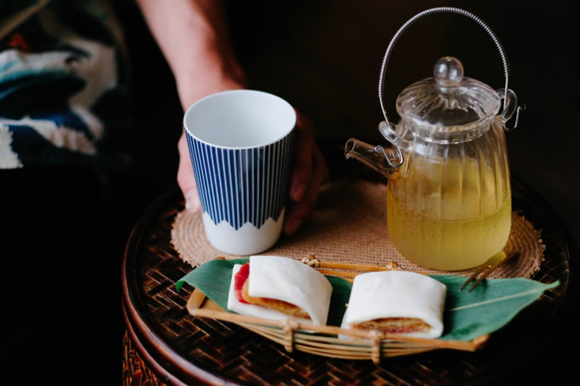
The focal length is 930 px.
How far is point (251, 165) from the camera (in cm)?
68.1
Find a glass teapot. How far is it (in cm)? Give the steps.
Pixel: (445, 164)
Opposite edges: (443, 7), (447, 270)
Apparent span = sqrt((447 - 443)^2 + (270 - 7)^2) = 263 px
True span: about 19.2 cm
Distance = focal length * true span / apparent span = 930 * 19.2 / 263 = 67.9 cm
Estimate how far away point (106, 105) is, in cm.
90.5
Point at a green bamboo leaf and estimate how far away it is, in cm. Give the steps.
Pixel: (457, 302)
Opposite edges: (179, 282), (552, 288)
Apparent span = sqrt((552 - 179)^2 + (288 - 282)^2) = 373 px
True span: about 25.4 cm
Distance = focal length * true span / apparent span = 930 * 25.4 / 373 = 63.3 cm
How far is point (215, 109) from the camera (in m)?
0.740
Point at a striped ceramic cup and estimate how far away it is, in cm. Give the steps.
Pixel: (241, 167)
Opposite edges: (239, 90), (245, 253)
Apparent span = sqrt((245 - 239)^2 + (253 - 90)^2) = 163 px
True span: about 12.7 cm
Distance = focal length * true span / apparent span = 930 * 12.7 / 163 = 72.5 cm
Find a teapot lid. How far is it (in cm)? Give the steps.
Pixel: (448, 97)
Opposite edges: (397, 99), (498, 96)
Apparent span = sqrt((498 - 397)^2 + (99 - 96)^2) = 101 px
True span: about 7.2 cm
Distance = focal length * true span / apparent span = 930 * 7.2 / 101 = 66.3 cm
